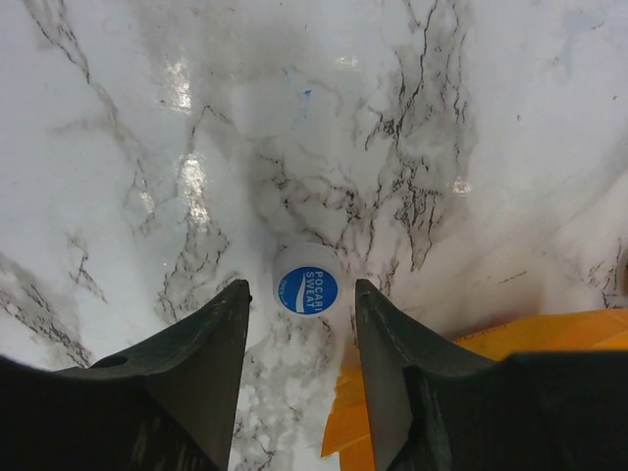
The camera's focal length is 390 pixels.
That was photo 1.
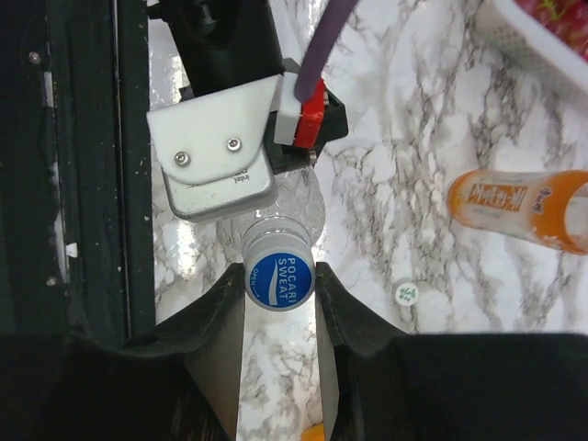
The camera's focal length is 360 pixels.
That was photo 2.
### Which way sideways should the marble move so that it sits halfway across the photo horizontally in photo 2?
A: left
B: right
A

